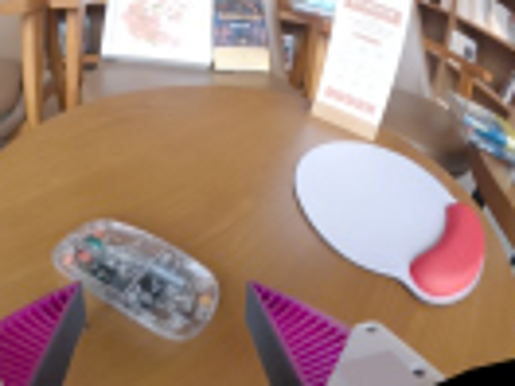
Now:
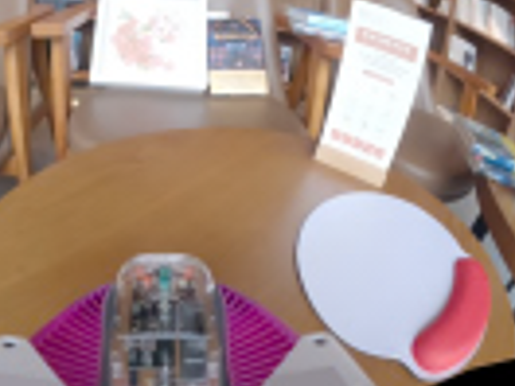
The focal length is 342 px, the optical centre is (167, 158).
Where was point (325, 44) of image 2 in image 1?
[322, 21]
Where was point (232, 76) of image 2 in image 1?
[236, 52]
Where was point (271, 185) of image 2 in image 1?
[270, 130]
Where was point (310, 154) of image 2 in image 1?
[306, 109]
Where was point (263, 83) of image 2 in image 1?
[265, 61]
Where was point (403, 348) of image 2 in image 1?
[402, 268]
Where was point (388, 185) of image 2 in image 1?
[380, 138]
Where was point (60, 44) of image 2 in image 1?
[75, 16]
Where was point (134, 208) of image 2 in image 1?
[146, 141]
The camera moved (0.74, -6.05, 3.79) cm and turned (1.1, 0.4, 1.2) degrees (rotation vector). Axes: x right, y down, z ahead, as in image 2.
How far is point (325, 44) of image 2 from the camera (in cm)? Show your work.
Same point in image 1: (322, 21)
Lens distortion: too large to triangulate
Depth by eye ≈ 62.9 cm
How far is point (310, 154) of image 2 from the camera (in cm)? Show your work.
Same point in image 1: (306, 109)
Lens distortion: too large to triangulate
Depth by eye ≈ 44.7 cm
